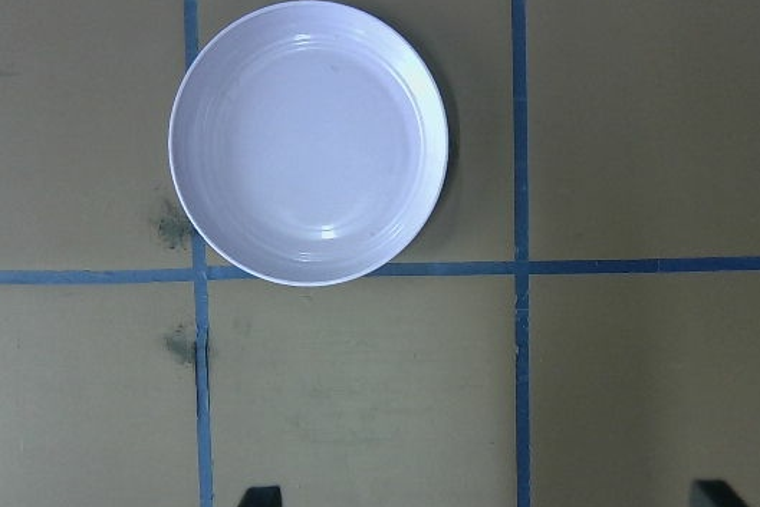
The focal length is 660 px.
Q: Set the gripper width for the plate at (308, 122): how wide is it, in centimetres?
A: 19.7
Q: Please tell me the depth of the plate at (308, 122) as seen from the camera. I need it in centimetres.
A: 48.6
